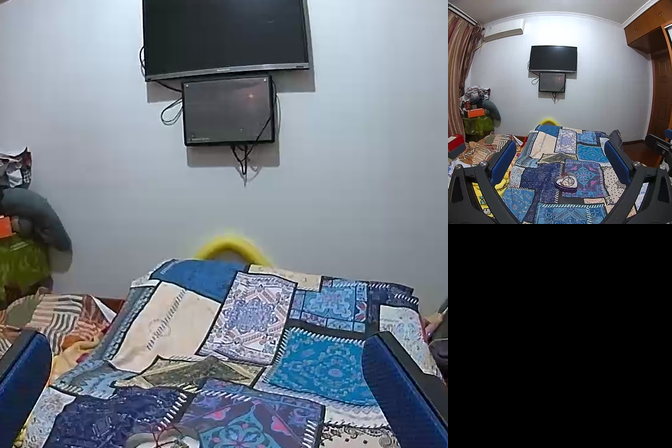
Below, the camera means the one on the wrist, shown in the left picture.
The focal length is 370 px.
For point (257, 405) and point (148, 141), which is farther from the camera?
point (148, 141)

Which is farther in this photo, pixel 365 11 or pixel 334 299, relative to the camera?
pixel 365 11

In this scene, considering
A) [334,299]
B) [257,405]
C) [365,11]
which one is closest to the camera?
[257,405]

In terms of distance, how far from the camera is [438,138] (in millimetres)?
1428

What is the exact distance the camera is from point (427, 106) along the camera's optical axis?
1.408 meters

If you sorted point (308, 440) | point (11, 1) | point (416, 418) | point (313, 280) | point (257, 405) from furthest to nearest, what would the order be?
point (11, 1) → point (313, 280) → point (257, 405) → point (308, 440) → point (416, 418)

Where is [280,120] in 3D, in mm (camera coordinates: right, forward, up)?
(251, 1561, 451)

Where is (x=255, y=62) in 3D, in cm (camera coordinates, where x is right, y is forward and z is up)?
(13.8, 145.9, 68.3)

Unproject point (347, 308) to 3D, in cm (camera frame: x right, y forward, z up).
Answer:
(31.3, 87.7, -21.1)

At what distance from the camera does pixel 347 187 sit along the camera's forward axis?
5.132 ft

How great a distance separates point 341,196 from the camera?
1579 mm

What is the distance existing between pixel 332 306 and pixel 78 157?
1464 mm

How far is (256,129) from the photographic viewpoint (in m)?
1.516

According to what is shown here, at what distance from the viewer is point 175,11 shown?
1.469 metres

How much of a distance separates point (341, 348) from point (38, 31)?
2.095 metres

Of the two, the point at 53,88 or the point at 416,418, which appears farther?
the point at 53,88

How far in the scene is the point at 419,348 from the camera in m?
0.740

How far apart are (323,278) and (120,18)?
1.534 metres

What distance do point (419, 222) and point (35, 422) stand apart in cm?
162.0

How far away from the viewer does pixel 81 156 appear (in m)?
1.782

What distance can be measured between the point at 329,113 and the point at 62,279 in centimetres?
165.7

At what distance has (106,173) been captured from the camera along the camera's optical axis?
69.77 inches

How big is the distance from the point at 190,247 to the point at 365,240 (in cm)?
83.1
